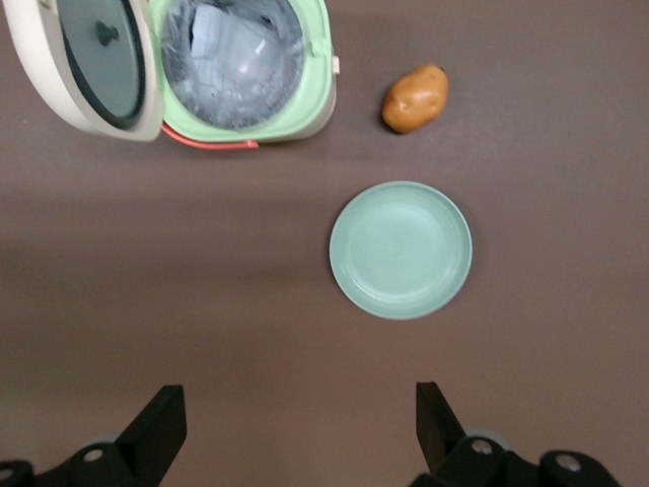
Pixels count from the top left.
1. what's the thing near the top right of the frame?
It's a brown, potato-shaped object.
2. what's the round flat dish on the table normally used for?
serving food
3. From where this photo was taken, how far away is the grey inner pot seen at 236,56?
Approximately 0.359 m.
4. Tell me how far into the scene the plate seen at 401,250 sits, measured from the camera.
It's roughly 0.566 m from the lens.
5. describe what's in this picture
A green and white rice cooker-like appliance with its lid open, a light green plate and a brown potato-like object sit on a brown surface, with two black gripper parts at the bottom edge.
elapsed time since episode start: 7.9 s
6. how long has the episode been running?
It has been running for 7.9 s.
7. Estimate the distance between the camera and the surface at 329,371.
Looks like 0.623 m.
